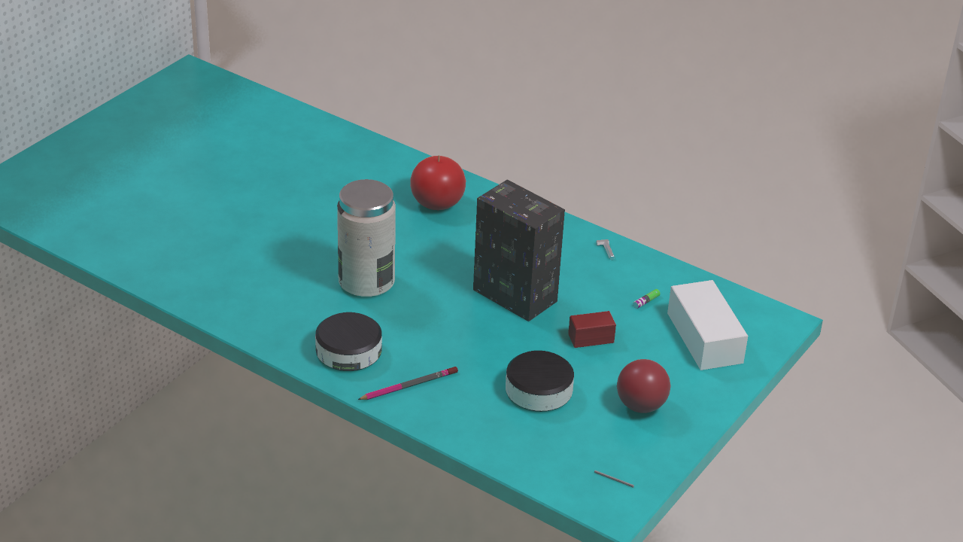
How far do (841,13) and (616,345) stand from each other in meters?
2.328

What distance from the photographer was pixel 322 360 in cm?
218.0

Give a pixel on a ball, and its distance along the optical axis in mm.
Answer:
[643,385], 2092 mm

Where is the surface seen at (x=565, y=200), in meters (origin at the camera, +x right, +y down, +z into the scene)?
(0.177, -0.149, 3.610)

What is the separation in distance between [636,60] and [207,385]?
1496mm

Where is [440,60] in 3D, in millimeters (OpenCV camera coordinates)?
(-97, -499, 4054)

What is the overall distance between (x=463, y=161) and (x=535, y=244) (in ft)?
5.041

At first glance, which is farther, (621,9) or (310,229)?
(621,9)

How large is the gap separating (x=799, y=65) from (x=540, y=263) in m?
2.050

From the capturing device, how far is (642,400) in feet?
6.877

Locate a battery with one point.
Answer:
(646,298)

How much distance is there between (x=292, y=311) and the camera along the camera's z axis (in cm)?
227.0

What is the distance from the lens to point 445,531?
283.3 centimetres

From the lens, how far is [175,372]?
3103 mm

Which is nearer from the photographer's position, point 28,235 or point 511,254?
point 511,254

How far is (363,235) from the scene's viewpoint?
7.320 feet

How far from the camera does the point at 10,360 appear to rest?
8.880ft

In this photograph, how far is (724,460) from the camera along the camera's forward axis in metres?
2.994

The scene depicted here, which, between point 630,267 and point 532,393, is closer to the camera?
point 532,393
